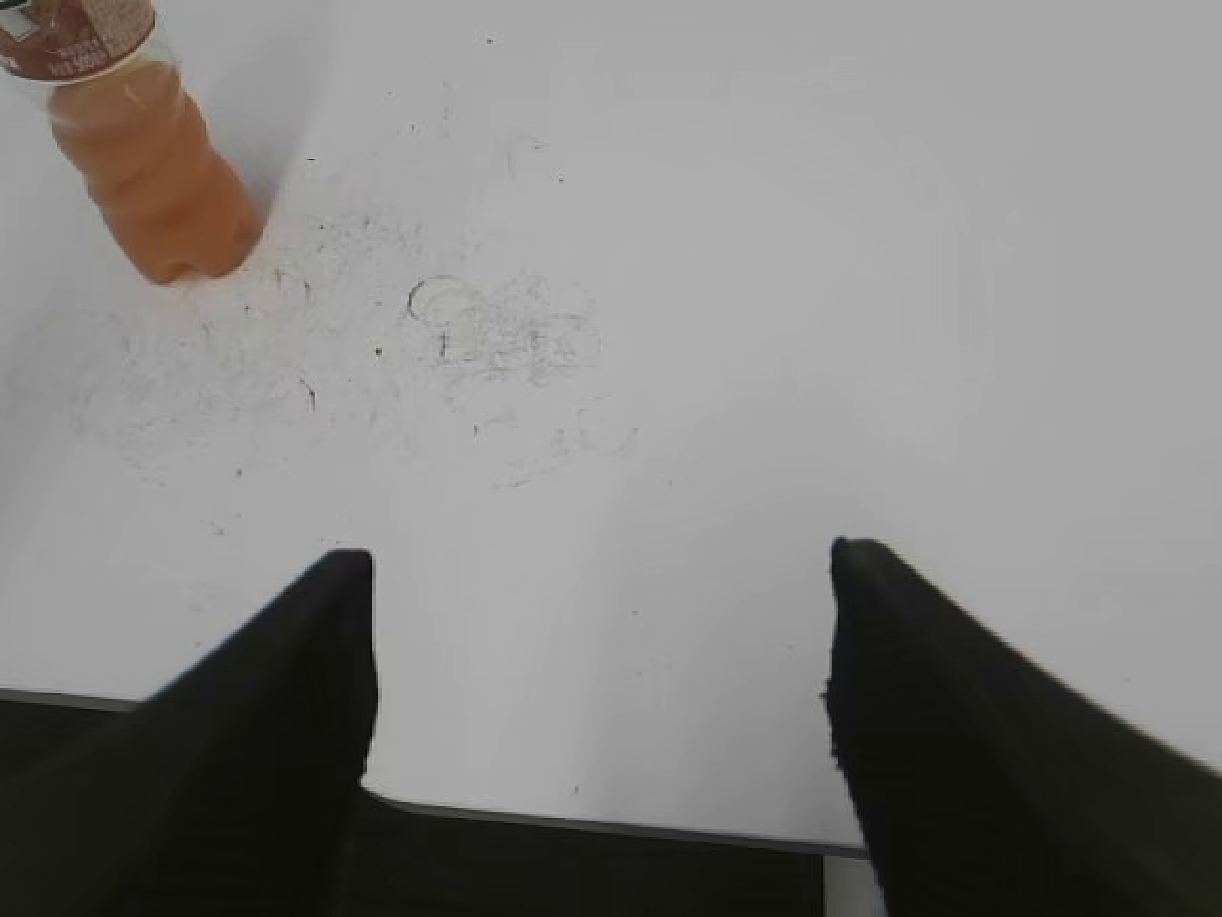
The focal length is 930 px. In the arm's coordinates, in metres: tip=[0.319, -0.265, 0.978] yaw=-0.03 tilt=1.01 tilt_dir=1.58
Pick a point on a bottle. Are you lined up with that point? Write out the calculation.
Bottle: at (96, 58)
Where the gripper would land, going straight down: (638, 872)
Offset right in the picture ~ -0.182 m
Offset up in the picture ~ 0.253 m
Picture right, in the arm's axes = (cos(yaw), sin(yaw)) = (cos(-0.03), sin(-0.03)) = (1.000, -0.030)
Picture up, in the arm's axes = (-sin(yaw), cos(yaw)) = (0.030, 1.000)
Move = offset right * picture right + offset up * picture up = -0.182 * (1.000, -0.030) + 0.253 * (0.030, 1.000) = (-0.174, 0.258) m
Goal = tip + move = (0.319, -0.265) + (-0.174, 0.258) = (0.145, -0.007) m
Distance to move = sqrt((-0.174)**2 + 0.258**2) = 0.311 m
Lined up (within 0.02 m)? 0.311 >= 0.02, so no
